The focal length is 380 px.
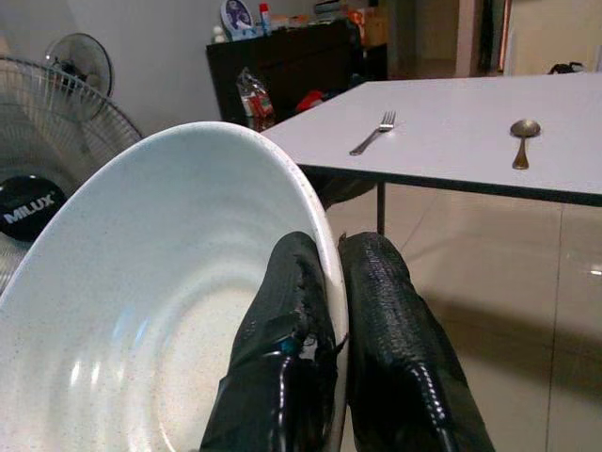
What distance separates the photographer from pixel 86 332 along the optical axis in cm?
15.8

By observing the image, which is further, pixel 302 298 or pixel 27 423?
pixel 27 423

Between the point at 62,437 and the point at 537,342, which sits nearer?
the point at 62,437

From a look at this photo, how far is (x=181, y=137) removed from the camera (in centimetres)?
13.3

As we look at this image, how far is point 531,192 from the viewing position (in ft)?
1.283

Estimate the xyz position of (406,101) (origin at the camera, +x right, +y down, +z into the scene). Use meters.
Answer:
(0.221, -0.252, 0.792)

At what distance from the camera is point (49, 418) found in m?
0.142

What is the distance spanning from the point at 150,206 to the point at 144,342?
5.5 centimetres

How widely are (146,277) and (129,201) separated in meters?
0.032

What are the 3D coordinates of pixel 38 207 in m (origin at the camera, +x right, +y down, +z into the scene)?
(-0.322, -0.018, 0.466)

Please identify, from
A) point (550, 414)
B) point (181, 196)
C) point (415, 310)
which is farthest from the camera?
point (550, 414)

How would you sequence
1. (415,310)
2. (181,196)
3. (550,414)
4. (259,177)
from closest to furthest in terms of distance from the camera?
(415,310)
(259,177)
(181,196)
(550,414)

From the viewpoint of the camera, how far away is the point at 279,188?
109 mm

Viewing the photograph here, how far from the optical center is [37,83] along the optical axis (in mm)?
470

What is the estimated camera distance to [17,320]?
5.97 inches

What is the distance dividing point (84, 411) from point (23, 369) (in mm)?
29

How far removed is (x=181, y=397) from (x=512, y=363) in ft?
3.172

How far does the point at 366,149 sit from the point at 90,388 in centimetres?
49.6

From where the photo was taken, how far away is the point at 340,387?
0.066m

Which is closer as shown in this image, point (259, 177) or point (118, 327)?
point (259, 177)

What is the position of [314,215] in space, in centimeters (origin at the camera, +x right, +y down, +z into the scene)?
(0.3, -0.2, 8.6)

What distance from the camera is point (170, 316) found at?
156mm

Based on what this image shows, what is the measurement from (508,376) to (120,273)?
947mm
